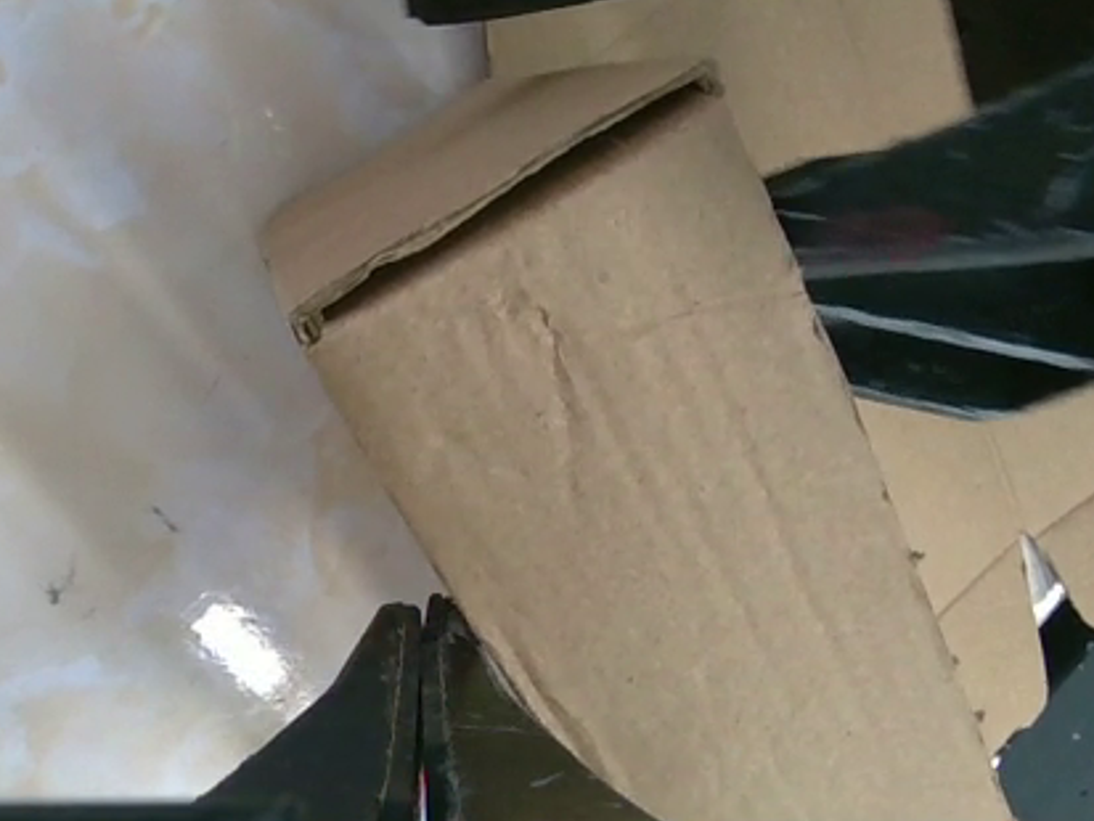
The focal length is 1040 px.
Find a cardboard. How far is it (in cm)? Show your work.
Location: (552, 316)
Edge pixels: (445, 581), (853, 411)
Size in the image = sqrt((853 - 445)^2 + (581 - 411)^2) = 442 px
Real size ≈ 5.1 cm
Depth = focal length * real size / size in the image = 1040 * 5.1 / 442 = 12.0 cm
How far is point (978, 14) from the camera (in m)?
0.15
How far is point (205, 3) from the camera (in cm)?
17.8
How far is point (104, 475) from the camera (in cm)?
18.7
